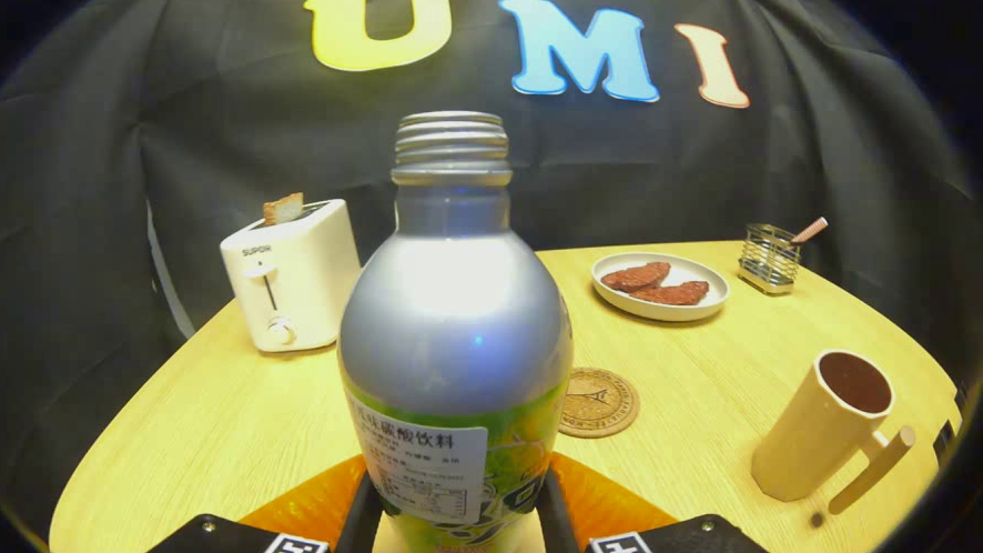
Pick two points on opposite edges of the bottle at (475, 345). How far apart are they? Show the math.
Real size ~ 5.6 cm
Endpoints: (343, 315), (572, 368)
Size in pixels = sqrt((572 - 343)**2 + (368 - 315)**2) = 235 px
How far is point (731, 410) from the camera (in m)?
0.24
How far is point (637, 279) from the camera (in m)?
0.47
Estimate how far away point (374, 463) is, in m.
0.10
